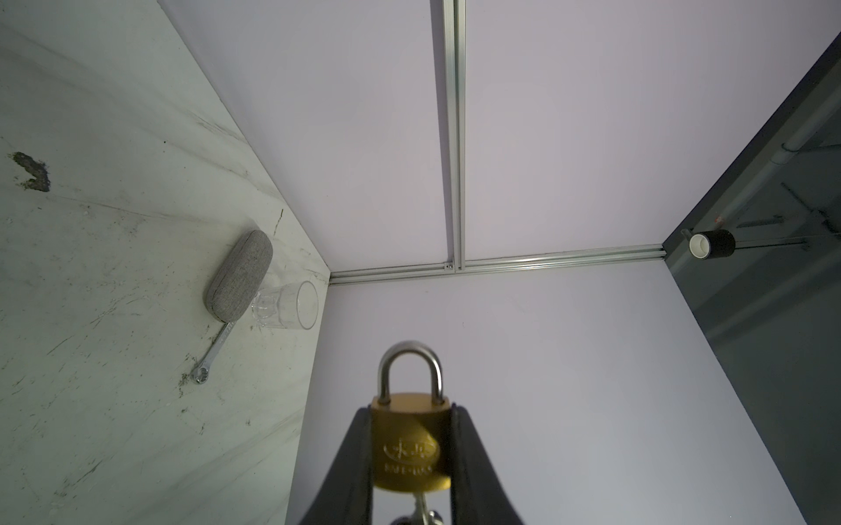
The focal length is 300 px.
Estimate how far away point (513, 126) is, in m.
0.536
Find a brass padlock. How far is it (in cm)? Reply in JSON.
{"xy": [410, 416], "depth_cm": 8.0}
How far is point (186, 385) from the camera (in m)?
0.386
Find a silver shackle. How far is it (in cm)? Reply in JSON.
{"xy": [407, 347], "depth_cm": 9.5}
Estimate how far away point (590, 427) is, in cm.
64.9
